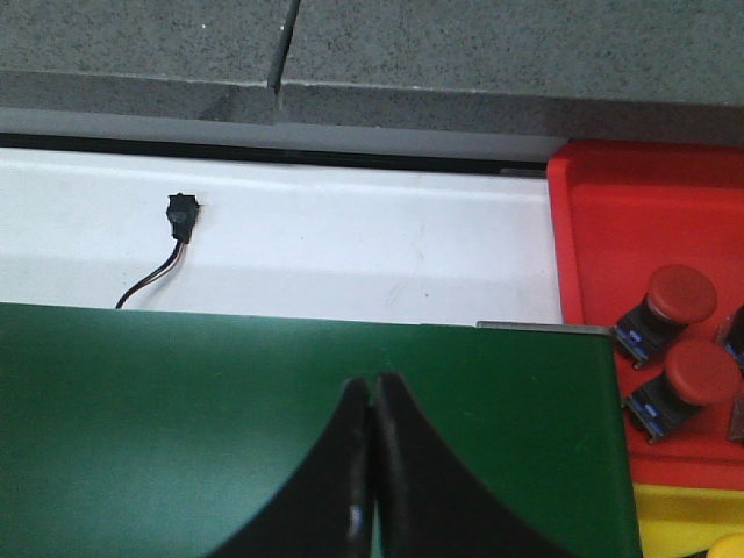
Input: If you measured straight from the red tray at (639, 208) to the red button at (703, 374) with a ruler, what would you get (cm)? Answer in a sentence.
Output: The distance from the red tray at (639, 208) to the red button at (703, 374) is 18.3 cm.
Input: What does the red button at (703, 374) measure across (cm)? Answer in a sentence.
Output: To fit around the red button at (703, 374), the fingers should spread 3.6 cm.
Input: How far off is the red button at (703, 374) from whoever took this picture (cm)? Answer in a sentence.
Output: The z-distance from the camera to the red button at (703, 374) is 30.2 cm.
